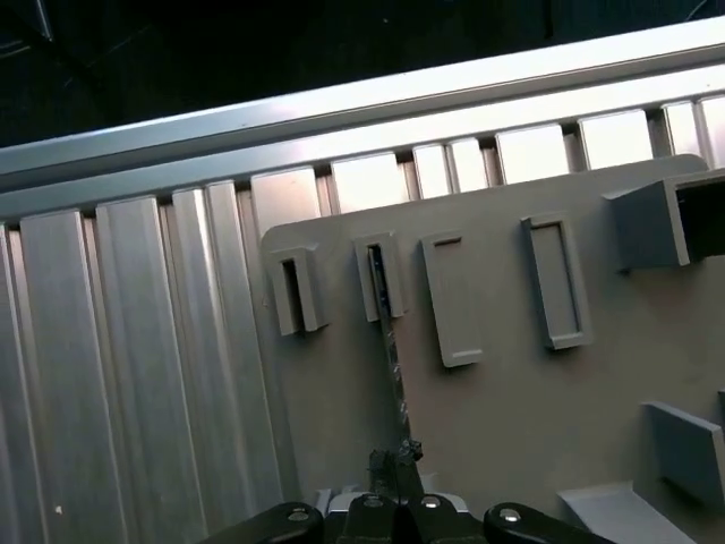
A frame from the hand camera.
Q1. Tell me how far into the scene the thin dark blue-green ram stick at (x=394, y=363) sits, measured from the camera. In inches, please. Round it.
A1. 8

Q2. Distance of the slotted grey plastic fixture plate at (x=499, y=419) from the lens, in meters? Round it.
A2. 0.20

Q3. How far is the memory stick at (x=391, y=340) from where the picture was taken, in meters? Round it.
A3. 0.20

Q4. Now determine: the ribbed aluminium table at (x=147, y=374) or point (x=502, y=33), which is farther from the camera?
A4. point (x=502, y=33)

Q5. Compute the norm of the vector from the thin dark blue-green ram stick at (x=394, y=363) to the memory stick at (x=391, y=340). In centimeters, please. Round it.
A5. 1

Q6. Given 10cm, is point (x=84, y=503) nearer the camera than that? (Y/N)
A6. N

